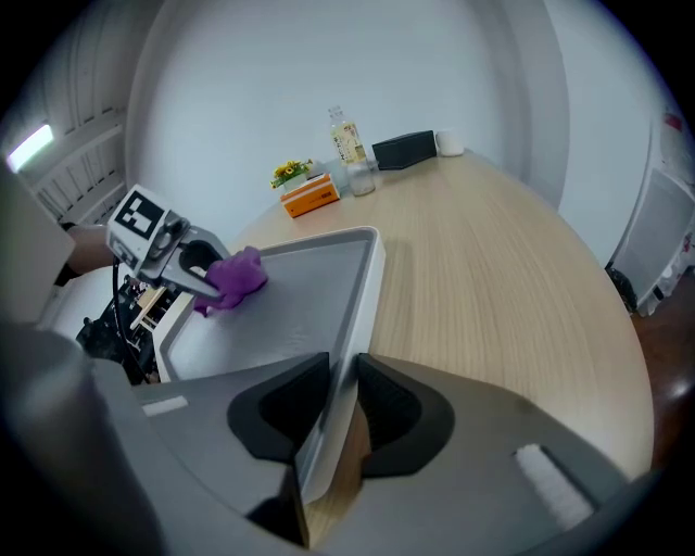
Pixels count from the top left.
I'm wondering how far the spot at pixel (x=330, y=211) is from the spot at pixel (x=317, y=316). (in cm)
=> It comes to 30.6cm.
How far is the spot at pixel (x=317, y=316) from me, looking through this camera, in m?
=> About 0.154m.
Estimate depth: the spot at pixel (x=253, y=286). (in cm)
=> The camera is 21.1cm from the spot at pixel (x=253, y=286).
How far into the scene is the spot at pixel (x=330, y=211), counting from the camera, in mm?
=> About 387mm.
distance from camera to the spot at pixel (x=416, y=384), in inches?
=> 2.4in, roughly.
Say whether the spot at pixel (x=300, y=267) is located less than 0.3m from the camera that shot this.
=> Yes
